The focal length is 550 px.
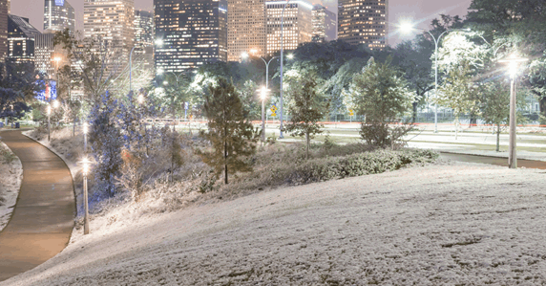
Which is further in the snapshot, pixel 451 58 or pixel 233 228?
pixel 451 58

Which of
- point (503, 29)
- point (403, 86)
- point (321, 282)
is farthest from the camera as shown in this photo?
point (503, 29)

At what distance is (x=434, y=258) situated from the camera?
867 centimetres

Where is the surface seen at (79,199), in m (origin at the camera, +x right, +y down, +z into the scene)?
(-12.56, 3.68, 34.40)

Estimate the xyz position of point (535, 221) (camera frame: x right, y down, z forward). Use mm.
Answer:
(4606, 1415, 11030)

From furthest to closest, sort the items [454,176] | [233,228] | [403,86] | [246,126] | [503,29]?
[503,29] > [403,86] > [246,126] > [454,176] > [233,228]

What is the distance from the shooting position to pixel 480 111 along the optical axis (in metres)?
37.9

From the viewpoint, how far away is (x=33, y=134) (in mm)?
70270

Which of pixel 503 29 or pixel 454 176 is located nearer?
pixel 454 176

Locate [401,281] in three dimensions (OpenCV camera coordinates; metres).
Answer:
(1.61, 1.81, 7.66)

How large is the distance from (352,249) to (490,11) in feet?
219

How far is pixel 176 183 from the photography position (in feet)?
99.3

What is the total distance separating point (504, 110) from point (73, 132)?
44.1 metres

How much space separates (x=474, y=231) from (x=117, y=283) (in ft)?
20.4

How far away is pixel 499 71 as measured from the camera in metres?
49.9

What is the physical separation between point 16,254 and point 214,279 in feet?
57.2

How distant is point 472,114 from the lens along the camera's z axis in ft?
128

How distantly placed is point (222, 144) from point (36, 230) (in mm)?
10887

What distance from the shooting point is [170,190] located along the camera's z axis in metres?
28.4

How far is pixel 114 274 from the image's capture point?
403 inches

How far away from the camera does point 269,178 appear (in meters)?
25.5

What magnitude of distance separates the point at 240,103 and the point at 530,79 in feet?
160

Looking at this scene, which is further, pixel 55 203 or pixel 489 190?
pixel 55 203
